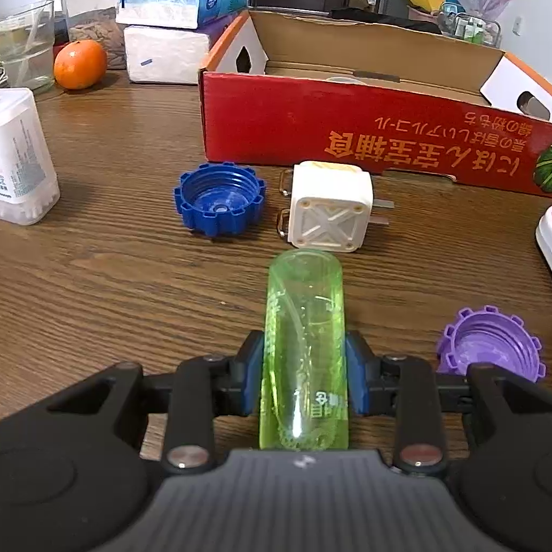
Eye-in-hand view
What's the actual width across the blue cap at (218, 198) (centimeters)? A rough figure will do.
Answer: 5 cm
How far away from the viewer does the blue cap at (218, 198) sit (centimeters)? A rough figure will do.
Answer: 24 cm
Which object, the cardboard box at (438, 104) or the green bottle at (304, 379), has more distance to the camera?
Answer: the cardboard box
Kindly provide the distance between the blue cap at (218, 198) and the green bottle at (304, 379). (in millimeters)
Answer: 147 mm
